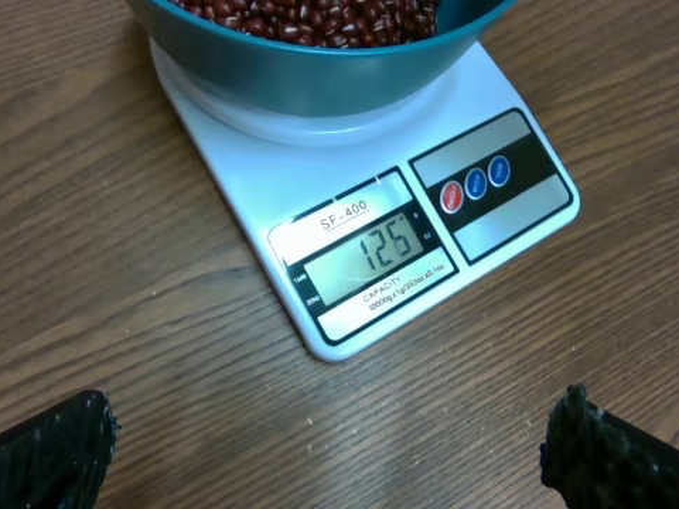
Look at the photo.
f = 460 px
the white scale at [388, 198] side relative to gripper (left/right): right
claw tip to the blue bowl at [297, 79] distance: 10.1 cm
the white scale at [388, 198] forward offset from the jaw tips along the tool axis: 12.6 cm
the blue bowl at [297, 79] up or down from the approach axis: up
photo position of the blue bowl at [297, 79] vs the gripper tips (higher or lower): higher
